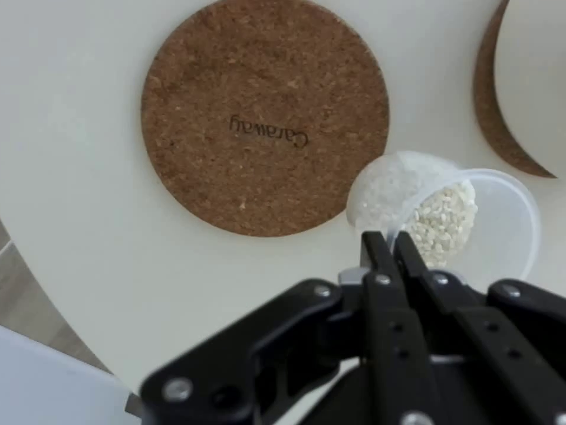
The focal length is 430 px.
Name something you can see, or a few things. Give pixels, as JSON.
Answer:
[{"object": "clear cup", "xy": [496, 228]}]

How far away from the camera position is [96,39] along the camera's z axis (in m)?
0.302

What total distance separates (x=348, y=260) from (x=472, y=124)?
0.515ft

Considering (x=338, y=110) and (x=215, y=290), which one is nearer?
(x=338, y=110)

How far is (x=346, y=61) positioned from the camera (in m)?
0.309

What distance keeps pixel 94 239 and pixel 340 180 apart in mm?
211

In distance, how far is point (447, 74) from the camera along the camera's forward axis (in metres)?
0.324

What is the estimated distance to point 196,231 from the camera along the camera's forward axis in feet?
1.225

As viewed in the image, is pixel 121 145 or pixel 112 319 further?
pixel 112 319

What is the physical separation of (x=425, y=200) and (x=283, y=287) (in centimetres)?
23.4

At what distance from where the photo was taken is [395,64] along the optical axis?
31.9cm

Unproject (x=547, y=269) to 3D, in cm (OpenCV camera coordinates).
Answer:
(26.1, 5.6, 41.3)

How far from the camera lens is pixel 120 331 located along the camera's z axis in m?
0.418

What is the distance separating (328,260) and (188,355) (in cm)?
30.5

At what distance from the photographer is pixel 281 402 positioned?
107 millimetres

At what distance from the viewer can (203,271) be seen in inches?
15.46

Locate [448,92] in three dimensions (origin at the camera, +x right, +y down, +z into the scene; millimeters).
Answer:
(129, -93, 330)

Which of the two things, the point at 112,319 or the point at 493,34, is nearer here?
the point at 493,34
